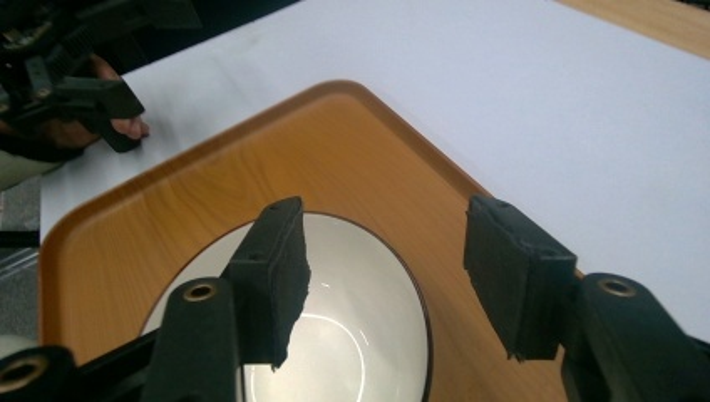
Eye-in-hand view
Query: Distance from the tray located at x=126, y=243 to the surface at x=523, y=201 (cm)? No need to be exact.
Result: Roughly 27 centimeters in a straight line.
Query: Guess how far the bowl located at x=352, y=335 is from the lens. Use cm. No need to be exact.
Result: About 18 centimeters.
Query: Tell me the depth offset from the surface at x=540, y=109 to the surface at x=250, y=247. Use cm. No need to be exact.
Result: -19 centimeters, approximately.
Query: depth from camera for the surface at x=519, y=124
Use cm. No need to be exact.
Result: It's roughly 27 centimeters from the lens.
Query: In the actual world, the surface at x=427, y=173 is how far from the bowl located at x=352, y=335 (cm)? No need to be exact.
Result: roughly 12 centimeters
